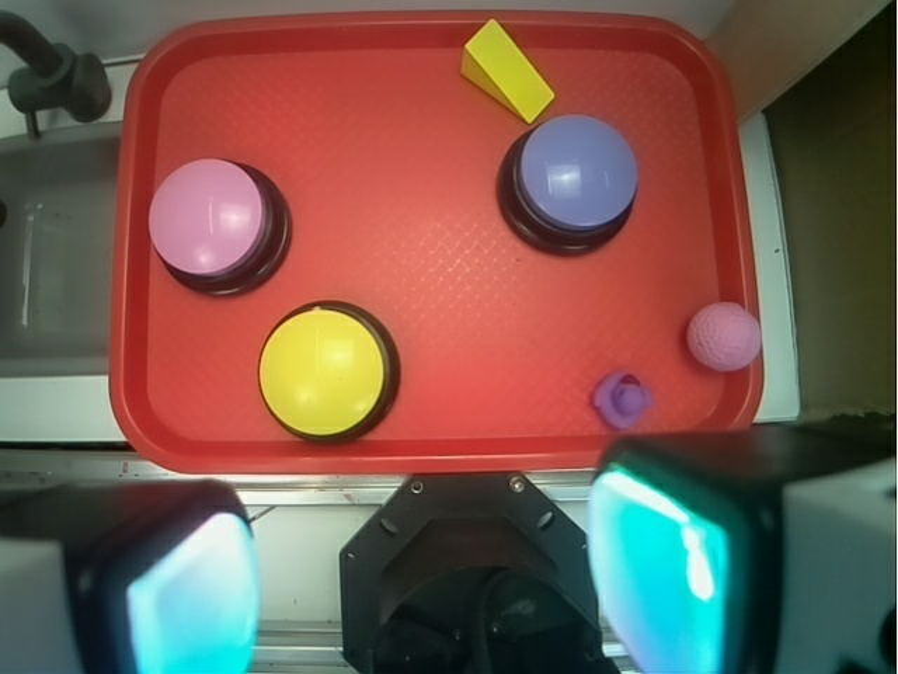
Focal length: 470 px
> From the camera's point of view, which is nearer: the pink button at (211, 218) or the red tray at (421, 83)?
the pink button
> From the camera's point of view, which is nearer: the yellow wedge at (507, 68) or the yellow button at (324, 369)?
the yellow button
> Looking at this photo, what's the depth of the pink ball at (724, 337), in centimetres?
26.1 centimetres
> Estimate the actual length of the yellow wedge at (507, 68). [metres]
0.066 metres
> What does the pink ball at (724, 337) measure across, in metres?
0.041 metres
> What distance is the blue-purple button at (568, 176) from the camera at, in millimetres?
267 millimetres
